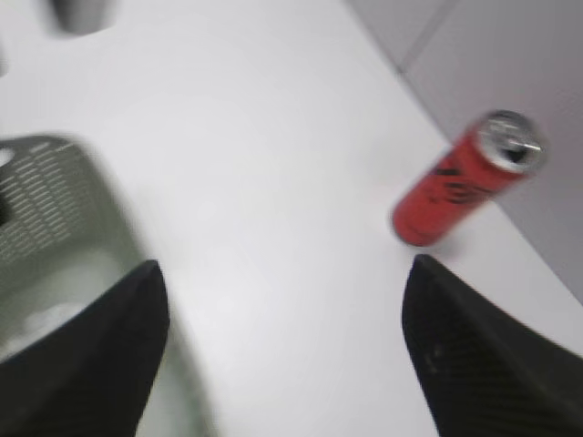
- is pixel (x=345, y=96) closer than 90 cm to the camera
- yes
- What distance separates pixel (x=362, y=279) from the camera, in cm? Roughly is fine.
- about 36 cm
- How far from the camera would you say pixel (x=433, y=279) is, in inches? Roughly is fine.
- about 4 in
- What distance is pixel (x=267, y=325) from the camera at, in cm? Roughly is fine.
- about 34 cm
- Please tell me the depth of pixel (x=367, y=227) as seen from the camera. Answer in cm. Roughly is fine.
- about 39 cm
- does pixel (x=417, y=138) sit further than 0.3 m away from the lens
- yes
